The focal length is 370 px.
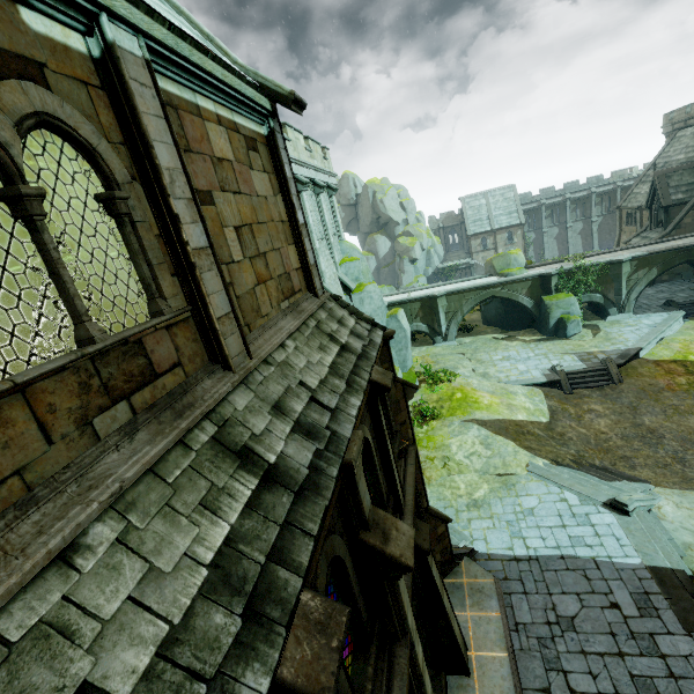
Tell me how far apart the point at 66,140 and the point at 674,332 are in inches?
1451

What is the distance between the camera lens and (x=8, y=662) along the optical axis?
196 cm

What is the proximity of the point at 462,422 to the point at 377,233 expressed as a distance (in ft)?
163

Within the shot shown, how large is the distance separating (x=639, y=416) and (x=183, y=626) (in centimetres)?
2434

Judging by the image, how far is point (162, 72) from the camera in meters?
4.68

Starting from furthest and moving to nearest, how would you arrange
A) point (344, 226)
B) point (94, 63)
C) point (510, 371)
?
point (344, 226), point (510, 371), point (94, 63)

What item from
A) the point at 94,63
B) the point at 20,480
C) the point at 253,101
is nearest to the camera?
the point at 20,480

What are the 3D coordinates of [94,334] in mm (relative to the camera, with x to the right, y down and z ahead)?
(-2130, -100, 3161)

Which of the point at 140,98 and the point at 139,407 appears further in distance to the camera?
the point at 140,98

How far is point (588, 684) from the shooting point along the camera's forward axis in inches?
363

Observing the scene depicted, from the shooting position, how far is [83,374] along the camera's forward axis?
3061 mm

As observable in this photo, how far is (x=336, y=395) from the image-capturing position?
5.98 metres

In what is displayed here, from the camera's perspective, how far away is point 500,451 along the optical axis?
18063 millimetres

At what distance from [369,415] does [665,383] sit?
934 inches

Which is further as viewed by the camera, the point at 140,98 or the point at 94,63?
the point at 140,98

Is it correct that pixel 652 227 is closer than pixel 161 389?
No

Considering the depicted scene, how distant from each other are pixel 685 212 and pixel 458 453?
3450cm

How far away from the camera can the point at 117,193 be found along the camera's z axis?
11.9 ft

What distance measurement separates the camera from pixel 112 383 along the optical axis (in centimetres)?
330

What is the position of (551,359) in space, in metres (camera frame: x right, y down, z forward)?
(14.83, 0.90, 26.61)

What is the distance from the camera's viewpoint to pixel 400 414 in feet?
34.4

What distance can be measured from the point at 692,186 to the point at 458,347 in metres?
26.5

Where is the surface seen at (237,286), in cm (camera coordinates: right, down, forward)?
(-164, -91, 563)
